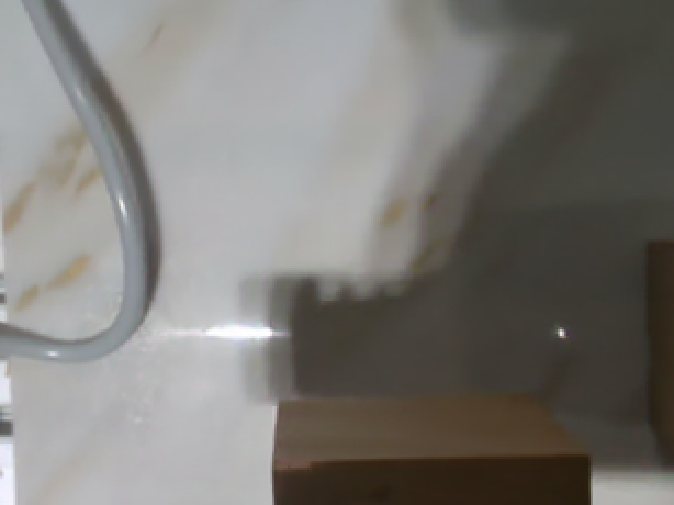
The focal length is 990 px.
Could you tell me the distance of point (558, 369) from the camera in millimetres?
318

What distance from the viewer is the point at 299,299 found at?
0.32 metres

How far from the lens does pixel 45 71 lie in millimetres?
319

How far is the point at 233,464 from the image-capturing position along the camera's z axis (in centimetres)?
32.1

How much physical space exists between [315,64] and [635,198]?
10.7cm

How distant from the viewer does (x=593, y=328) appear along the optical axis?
0.32m

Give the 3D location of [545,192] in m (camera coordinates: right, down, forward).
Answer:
(0.064, -0.018, 0.316)

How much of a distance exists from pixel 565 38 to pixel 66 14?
0.510 feet

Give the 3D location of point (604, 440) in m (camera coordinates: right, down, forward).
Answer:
(0.084, 0.059, 0.318)

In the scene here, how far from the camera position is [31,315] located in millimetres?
321

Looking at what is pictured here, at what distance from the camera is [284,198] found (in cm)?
31.8

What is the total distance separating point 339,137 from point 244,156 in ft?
0.10

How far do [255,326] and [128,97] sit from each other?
0.276 ft

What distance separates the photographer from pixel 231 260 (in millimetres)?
319

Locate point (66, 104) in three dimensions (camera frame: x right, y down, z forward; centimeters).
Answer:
(-8.7, -4.8, 31.8)

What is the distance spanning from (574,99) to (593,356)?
0.08m

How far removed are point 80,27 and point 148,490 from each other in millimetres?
153

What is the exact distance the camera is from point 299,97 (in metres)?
0.32
